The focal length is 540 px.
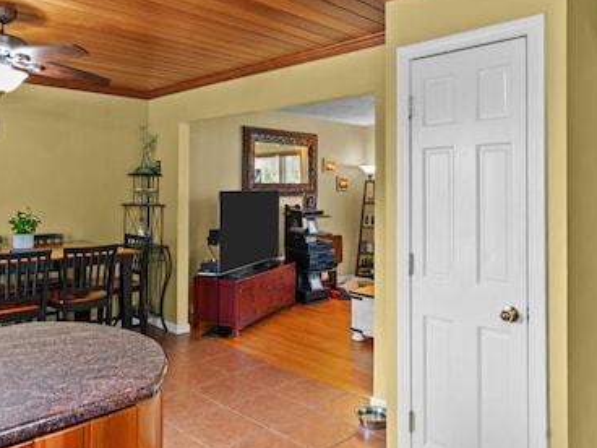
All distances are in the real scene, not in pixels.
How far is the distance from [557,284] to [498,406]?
58cm

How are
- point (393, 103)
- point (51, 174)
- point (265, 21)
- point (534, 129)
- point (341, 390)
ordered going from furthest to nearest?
point (51, 174) > point (341, 390) > point (265, 21) > point (393, 103) > point (534, 129)

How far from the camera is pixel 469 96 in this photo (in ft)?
7.72

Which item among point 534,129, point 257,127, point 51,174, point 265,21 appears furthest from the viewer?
point 257,127

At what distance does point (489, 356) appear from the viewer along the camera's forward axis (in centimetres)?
237

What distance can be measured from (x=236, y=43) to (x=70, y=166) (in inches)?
90.3

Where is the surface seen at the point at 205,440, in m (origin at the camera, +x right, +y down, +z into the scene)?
(-0.54, 1.23, 3.07)

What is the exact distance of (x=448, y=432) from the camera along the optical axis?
8.22ft

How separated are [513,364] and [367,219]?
6.10 m

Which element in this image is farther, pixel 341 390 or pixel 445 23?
pixel 341 390

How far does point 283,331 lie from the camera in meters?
5.47

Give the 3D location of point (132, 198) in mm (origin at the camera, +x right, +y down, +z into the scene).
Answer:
(-1735, -263, 5454)

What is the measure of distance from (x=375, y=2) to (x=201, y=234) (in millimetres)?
3795

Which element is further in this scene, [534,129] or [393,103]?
[393,103]

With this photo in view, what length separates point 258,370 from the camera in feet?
14.0

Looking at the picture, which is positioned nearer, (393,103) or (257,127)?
(393,103)

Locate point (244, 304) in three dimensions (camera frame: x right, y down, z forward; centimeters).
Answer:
(-56, 80, 540)

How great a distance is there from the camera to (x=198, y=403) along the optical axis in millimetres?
3593

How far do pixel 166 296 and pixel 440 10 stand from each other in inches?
156

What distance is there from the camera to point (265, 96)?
426cm

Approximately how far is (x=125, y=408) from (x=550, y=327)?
1.66 m

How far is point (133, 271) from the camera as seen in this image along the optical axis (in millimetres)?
5035

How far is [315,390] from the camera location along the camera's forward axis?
3901mm
